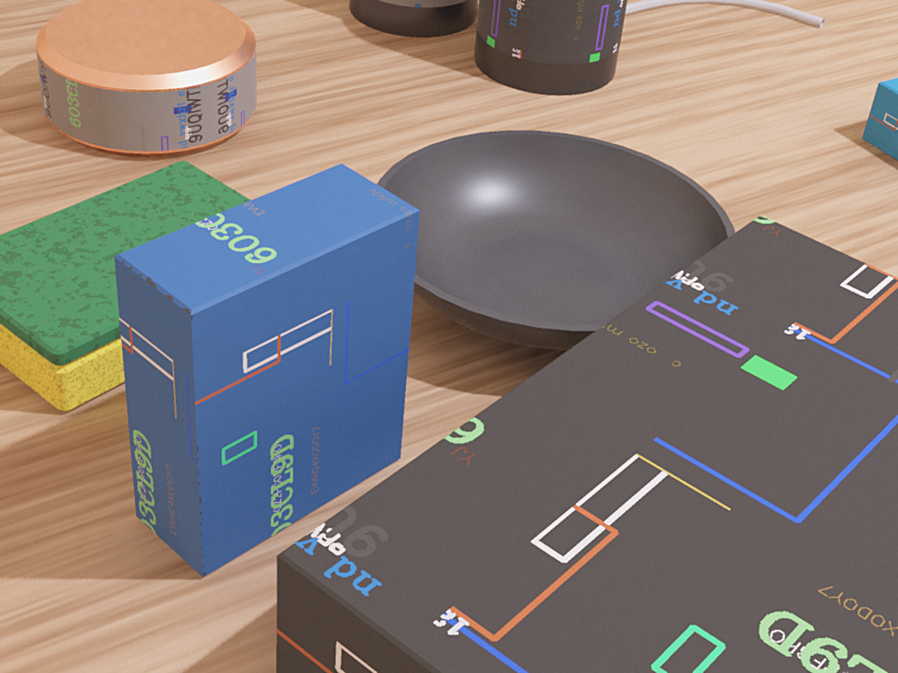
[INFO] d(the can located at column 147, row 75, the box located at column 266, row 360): 212 millimetres
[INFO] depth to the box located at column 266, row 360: 330 millimetres
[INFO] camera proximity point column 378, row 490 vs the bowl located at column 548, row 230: point column 378, row 490
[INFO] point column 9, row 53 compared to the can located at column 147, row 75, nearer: the can located at column 147, row 75
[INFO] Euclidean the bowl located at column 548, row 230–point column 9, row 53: 256 millimetres
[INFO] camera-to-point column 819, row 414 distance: 342 millimetres
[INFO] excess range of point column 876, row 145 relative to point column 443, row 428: 166 millimetres
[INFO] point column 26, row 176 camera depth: 506 millimetres
